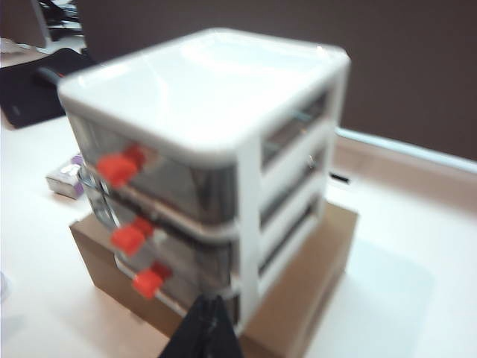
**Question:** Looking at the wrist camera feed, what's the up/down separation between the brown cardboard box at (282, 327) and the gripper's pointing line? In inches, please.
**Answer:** 5.8 inches down

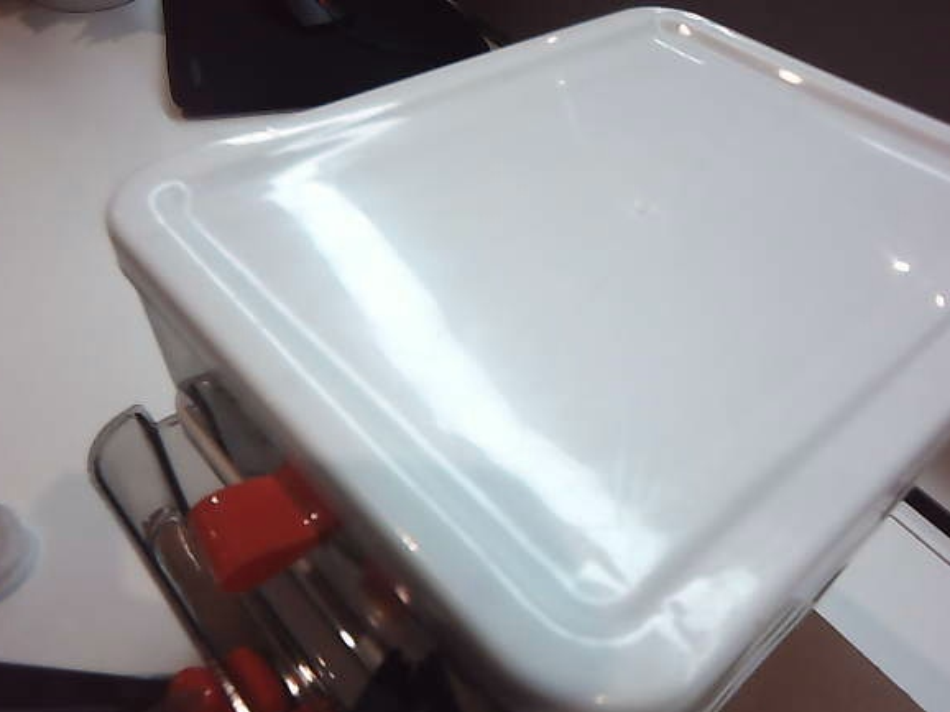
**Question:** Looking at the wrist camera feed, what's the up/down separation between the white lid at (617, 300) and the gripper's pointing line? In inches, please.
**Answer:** 1.1 inches up

